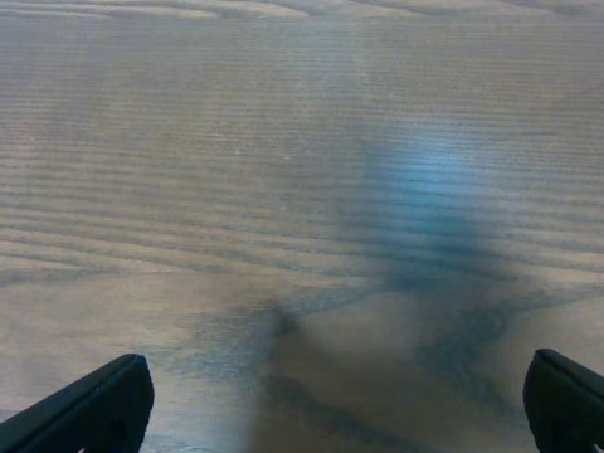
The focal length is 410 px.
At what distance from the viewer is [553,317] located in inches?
6.65

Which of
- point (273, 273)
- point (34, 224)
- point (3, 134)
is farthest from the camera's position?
point (3, 134)

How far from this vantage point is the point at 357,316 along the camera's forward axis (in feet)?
0.587

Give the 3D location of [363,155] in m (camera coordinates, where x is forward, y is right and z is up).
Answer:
(0.216, 0.033, 0.038)

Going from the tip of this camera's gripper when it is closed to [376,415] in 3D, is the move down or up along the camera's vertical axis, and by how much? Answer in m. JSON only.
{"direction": "down", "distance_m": 0.042}

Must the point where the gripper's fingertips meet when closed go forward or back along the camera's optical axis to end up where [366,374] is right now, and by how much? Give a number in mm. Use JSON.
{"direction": "forward", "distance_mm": 73}

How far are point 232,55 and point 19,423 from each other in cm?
23.8

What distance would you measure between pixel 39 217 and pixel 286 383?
155 millimetres

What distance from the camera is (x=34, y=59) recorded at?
27.5cm

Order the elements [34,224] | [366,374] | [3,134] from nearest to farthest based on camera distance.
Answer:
[366,374], [34,224], [3,134]

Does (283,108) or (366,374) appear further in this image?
(283,108)

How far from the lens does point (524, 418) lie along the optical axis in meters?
0.083

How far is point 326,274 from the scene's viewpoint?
0.619 feet

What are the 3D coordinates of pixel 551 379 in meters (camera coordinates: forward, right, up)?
(0.076, 0.049, -0.030)

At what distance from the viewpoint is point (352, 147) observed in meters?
0.219

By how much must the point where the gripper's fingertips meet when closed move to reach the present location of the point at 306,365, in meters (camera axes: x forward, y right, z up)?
(0.077, -0.004, -0.025)

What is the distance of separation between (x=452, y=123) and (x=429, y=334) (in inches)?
4.59

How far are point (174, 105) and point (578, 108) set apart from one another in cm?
23.0

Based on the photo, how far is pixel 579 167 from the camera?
0.655 feet

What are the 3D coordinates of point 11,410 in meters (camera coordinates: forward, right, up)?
(0.178, -0.121, -0.077)

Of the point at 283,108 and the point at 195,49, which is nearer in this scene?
the point at 283,108

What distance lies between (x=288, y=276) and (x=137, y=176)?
101 millimetres

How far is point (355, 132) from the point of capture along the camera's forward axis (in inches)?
8.78

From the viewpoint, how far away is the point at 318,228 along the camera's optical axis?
0.200 m

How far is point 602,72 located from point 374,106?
13.6cm

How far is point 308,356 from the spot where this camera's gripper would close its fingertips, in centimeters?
8.2

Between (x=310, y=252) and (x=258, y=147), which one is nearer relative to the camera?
(x=310, y=252)
